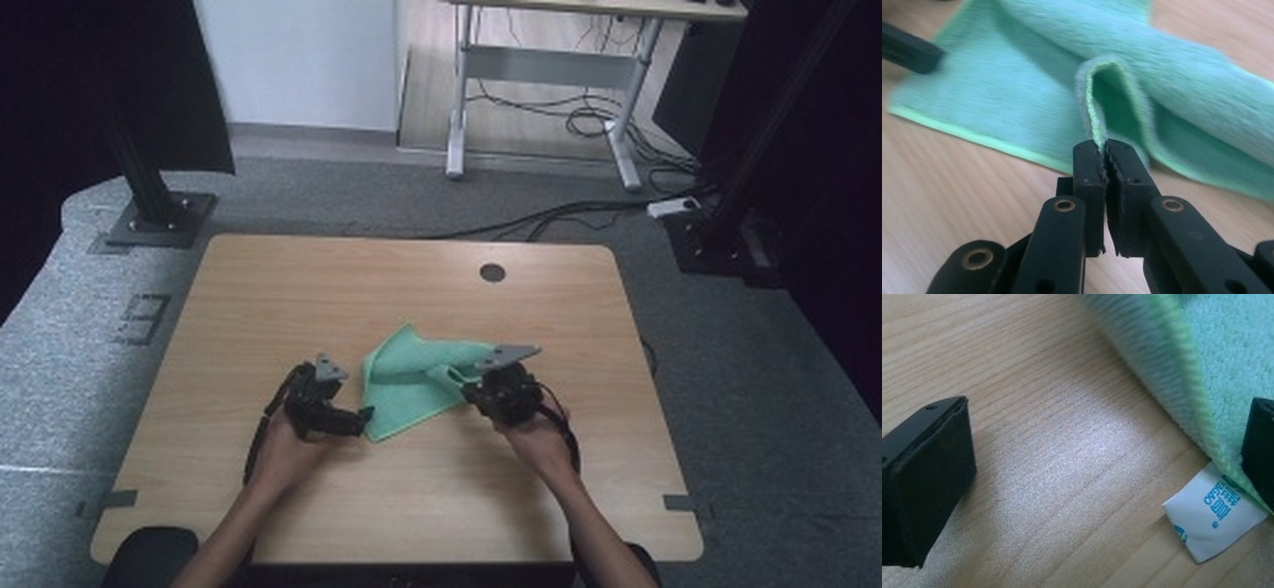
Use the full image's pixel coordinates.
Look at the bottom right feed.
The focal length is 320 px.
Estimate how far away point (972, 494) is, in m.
0.096
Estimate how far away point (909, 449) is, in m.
0.064
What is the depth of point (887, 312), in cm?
12.4
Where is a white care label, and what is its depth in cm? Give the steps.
Position in the image: (1211, 510)
Edges: (1181, 537), (1239, 489)
Apparent size = sqrt((1239 - 1181)^2 + (537 - 489)^2) = 75 px
Real size: about 2.1 cm
Distance from the camera = focal length * real size / apparent size = 320 * 2.1 / 75 = 9.0 cm
